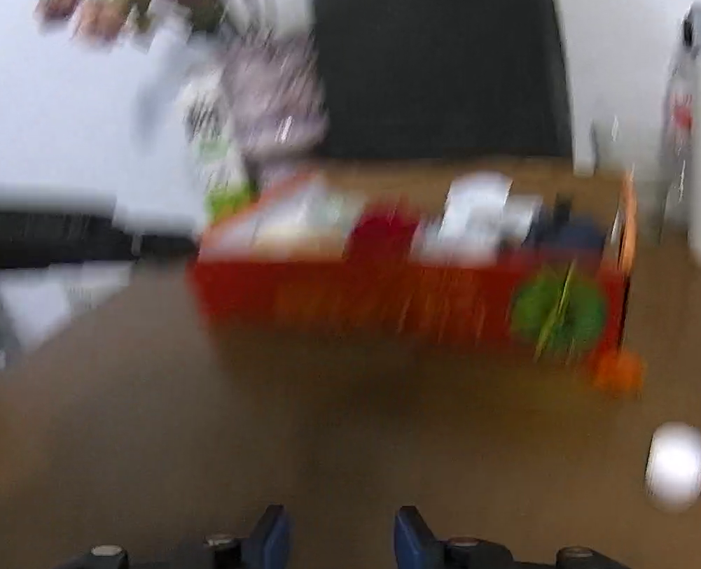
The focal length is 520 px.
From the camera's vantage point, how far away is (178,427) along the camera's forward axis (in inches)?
12.01

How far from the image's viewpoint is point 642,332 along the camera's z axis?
31.4cm

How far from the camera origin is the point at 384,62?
51.0 cm

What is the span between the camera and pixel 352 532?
21.0 centimetres

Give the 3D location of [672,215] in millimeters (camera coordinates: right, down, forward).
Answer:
(333, -88, 470)

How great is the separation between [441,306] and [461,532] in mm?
145

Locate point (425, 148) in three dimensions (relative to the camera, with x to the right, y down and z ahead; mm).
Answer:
(76, -143, 527)

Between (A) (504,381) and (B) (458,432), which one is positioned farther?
(A) (504,381)

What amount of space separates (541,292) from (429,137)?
290 millimetres

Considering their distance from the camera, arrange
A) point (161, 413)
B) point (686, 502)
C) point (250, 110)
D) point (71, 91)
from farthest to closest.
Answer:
point (71, 91) → point (250, 110) → point (161, 413) → point (686, 502)

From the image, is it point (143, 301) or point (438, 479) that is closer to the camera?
point (438, 479)

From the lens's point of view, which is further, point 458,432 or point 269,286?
point 269,286

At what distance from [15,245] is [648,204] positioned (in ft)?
1.67

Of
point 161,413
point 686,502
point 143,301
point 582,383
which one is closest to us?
point 686,502

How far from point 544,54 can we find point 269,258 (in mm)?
309

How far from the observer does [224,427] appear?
11.73 inches

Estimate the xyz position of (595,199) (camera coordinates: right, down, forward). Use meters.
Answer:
(0.224, -0.088, 0.444)

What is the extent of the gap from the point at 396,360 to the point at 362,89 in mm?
330

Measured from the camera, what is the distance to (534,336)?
0.955 feet

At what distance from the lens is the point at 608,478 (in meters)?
0.21

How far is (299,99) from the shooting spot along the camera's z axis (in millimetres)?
583

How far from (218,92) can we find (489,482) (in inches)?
23.26

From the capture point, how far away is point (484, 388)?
0.946ft
